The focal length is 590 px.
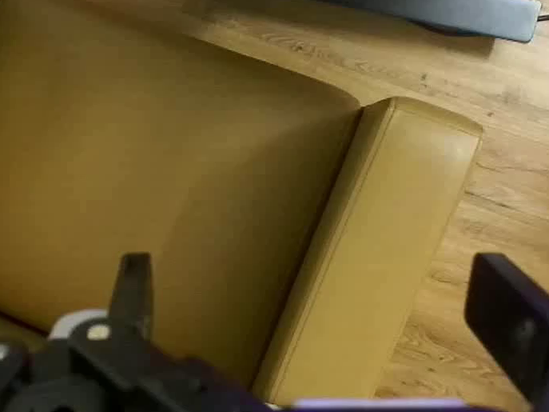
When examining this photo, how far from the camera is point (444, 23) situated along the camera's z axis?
1148 millimetres

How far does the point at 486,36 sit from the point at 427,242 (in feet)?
2.328

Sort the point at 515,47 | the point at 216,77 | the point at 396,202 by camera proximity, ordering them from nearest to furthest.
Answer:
the point at 396,202 → the point at 216,77 → the point at 515,47

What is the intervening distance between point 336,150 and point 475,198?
0.556m

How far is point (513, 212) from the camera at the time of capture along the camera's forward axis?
50.10 inches

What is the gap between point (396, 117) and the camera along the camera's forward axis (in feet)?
1.946

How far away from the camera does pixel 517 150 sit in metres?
1.256

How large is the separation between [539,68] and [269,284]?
75.5 cm

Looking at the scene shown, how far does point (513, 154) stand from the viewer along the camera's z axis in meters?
1.257

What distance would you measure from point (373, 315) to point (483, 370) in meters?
0.827

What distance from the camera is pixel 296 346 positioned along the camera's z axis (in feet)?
2.049

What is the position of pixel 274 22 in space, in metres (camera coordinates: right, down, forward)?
(-0.003, -0.384, 1.244)

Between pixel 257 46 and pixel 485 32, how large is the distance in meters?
0.436

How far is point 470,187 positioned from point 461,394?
454 mm

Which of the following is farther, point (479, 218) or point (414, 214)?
point (479, 218)

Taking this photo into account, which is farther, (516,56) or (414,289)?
(516,56)

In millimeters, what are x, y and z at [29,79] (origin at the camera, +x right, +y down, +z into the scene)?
(-376, -194, 866)

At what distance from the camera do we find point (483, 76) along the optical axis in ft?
4.063

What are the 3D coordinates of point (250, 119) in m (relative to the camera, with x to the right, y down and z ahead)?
(-0.035, -0.119, 0.816)

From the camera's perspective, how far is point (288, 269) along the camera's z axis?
2.750ft

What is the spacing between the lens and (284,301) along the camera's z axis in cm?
84.3

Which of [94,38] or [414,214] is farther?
[94,38]

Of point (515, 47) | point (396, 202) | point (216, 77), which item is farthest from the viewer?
point (515, 47)
